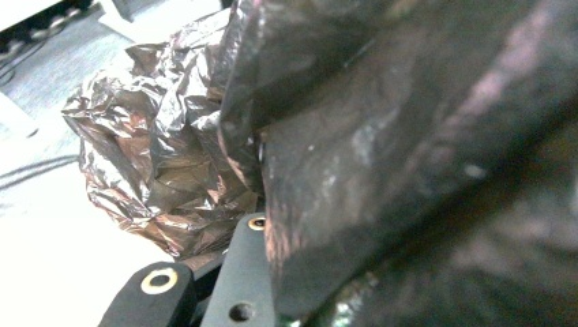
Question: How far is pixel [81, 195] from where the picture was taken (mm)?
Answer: approximately 1140 mm

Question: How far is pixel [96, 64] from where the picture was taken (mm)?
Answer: approximately 1568 mm

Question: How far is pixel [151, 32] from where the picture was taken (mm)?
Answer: approximately 1686 mm

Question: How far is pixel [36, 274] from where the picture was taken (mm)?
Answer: approximately 976 mm

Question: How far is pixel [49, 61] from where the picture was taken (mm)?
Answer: approximately 1590 mm

